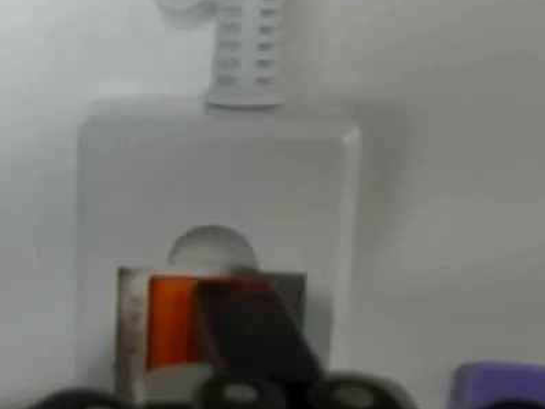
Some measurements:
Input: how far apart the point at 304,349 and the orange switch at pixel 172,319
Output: 0.039 meters
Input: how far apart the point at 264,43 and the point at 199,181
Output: 0.030 meters
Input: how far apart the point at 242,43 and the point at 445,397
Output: 0.094 meters
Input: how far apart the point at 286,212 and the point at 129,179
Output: 0.027 meters
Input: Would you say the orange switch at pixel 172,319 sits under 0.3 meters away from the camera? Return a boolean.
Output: true
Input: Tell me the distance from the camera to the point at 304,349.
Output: 0.147 meters
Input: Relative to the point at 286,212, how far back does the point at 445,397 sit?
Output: 0.054 meters
